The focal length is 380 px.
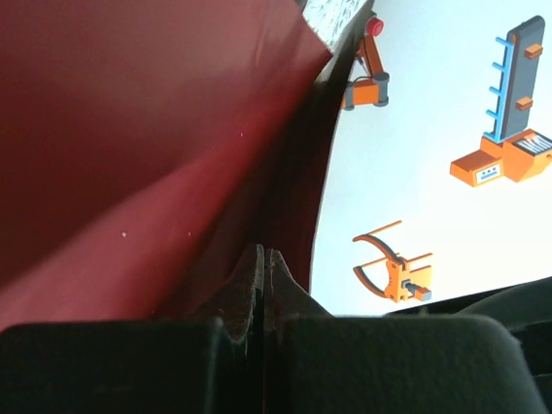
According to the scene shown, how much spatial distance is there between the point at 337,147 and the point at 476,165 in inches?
9.00

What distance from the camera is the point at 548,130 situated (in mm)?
574

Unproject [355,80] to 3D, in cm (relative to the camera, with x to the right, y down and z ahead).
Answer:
(13.2, -21.1, 63.7)

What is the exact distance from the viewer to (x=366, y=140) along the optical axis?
672 mm

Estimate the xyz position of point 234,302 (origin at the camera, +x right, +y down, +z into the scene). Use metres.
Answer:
(-0.010, 0.022, 0.089)

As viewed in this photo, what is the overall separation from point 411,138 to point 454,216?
0.518 feet

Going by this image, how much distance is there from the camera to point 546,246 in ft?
2.100

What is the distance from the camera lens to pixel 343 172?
71.1 centimetres

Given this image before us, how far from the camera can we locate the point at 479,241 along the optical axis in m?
0.675

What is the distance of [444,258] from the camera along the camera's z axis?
711mm

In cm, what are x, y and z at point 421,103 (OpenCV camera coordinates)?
(23.3, -16.6, 61.8)

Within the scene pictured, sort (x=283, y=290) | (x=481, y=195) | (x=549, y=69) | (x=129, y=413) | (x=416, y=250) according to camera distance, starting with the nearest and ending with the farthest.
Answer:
(x=129, y=413) → (x=283, y=290) → (x=549, y=69) → (x=481, y=195) → (x=416, y=250)

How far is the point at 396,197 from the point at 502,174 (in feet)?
0.549

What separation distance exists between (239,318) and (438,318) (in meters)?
0.051

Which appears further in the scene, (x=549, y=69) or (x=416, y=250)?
(x=416, y=250)

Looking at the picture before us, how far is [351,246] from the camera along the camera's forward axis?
2.517 feet

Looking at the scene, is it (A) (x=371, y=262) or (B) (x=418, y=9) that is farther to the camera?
(A) (x=371, y=262)

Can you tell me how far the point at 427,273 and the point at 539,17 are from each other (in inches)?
17.38

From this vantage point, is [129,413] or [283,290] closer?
[129,413]

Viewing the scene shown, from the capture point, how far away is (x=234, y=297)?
0.300 ft

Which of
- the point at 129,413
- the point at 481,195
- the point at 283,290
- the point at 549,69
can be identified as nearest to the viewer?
the point at 129,413

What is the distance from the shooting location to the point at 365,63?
2.040ft

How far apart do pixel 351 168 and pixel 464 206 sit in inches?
7.91
